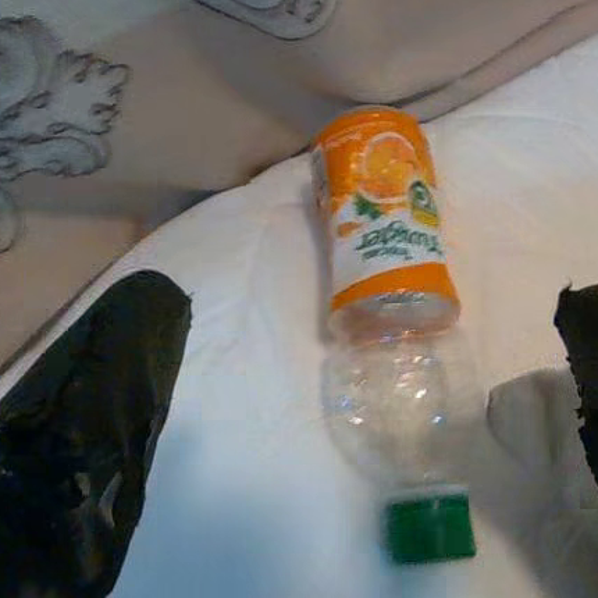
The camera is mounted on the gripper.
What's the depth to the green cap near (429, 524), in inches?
8.1 inches
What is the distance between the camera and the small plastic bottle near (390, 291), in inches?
8.9 inches
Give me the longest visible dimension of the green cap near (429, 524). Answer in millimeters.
32 millimeters
